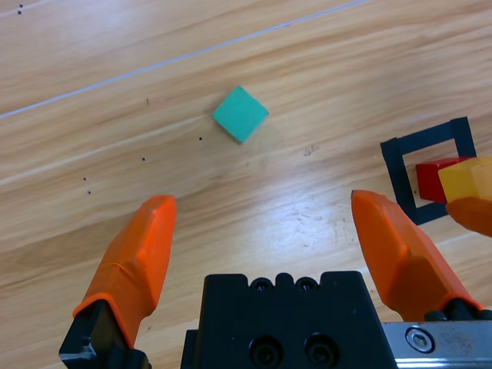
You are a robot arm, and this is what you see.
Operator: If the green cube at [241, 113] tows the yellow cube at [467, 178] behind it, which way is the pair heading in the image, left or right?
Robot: left
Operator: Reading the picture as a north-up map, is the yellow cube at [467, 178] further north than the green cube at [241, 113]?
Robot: no
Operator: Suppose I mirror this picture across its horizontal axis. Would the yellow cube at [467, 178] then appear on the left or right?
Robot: right
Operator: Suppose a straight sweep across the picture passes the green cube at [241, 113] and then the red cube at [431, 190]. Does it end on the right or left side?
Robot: right
